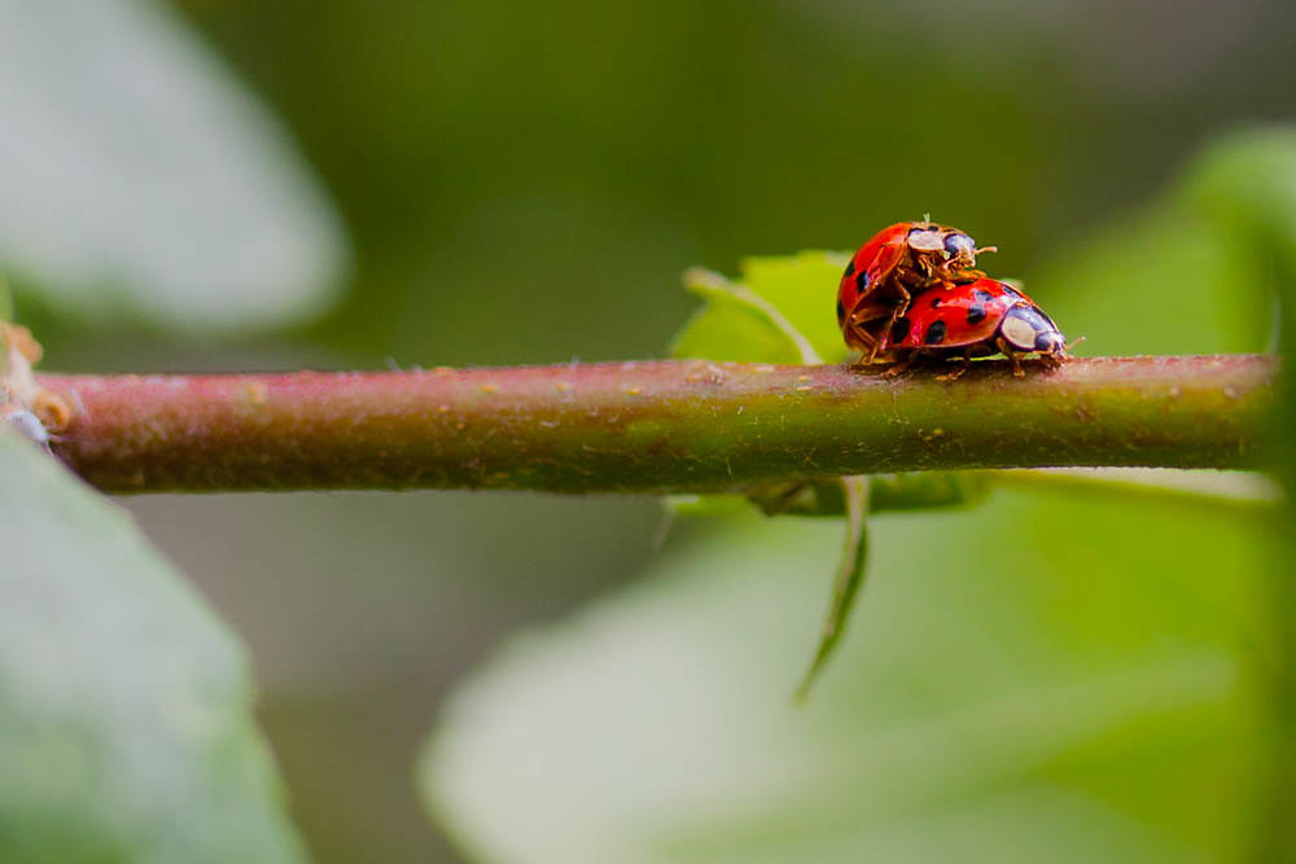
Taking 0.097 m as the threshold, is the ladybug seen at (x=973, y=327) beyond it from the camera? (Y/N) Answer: N
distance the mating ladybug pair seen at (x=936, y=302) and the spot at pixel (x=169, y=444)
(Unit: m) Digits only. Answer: 0.03
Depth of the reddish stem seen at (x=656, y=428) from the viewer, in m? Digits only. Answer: 0.07
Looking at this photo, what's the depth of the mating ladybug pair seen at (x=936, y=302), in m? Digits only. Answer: 0.08
